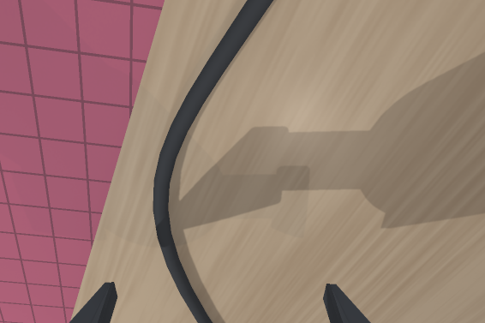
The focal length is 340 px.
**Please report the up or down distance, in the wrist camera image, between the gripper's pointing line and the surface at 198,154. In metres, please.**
0.053 m up

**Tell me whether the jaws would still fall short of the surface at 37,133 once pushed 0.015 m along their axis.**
Yes

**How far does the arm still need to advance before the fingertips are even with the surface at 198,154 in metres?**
Approximately 0.026 m

